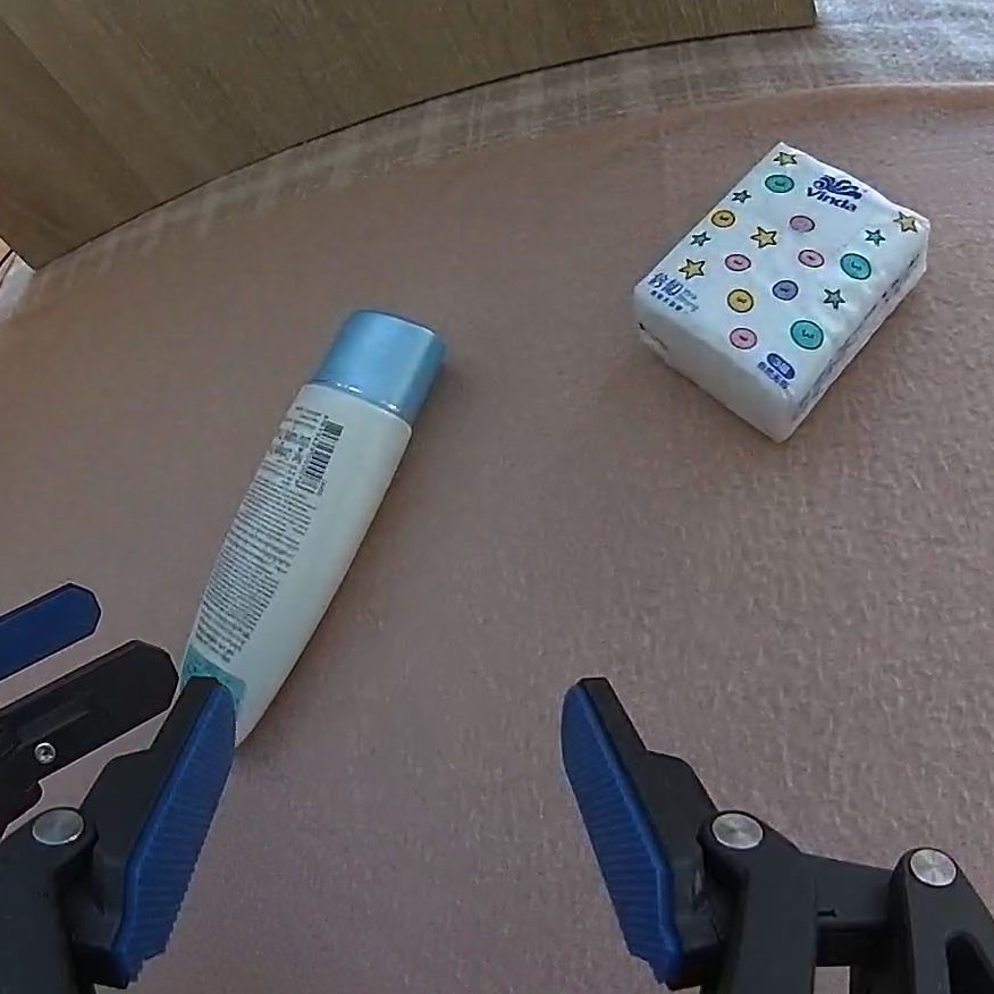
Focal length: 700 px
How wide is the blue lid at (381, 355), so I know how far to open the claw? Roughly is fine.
3 centimeters
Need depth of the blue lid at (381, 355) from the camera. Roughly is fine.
21 centimeters
